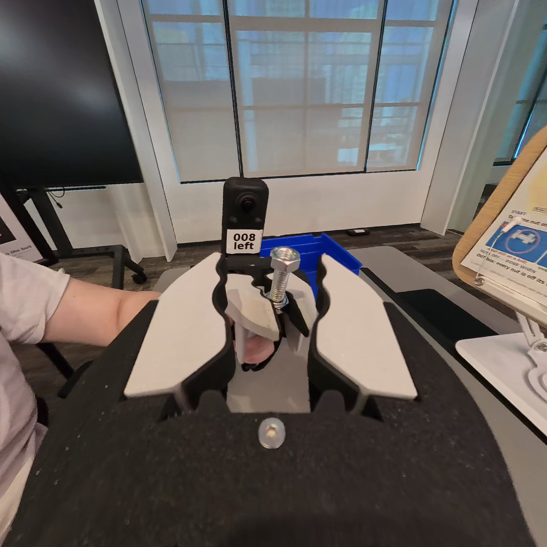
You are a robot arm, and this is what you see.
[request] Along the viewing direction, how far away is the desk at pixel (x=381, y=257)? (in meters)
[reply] 0.72
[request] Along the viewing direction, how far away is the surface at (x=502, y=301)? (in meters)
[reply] 0.29
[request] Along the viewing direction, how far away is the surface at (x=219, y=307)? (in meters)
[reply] 0.10
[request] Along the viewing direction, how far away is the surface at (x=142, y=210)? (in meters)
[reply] 2.46
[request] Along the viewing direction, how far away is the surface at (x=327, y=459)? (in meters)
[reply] 0.05
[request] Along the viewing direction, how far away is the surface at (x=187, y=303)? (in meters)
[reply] 0.09
